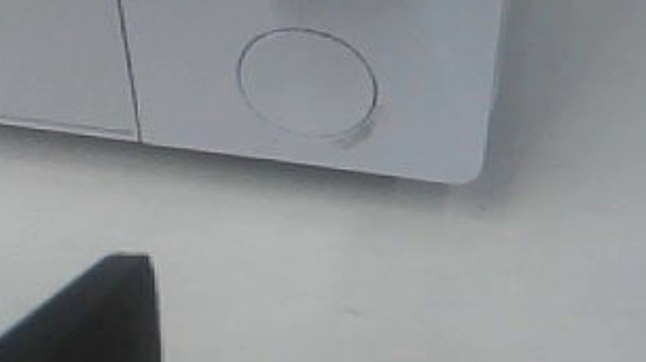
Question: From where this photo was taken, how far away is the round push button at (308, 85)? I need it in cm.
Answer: 26.7

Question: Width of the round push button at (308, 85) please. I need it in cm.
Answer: 3.5

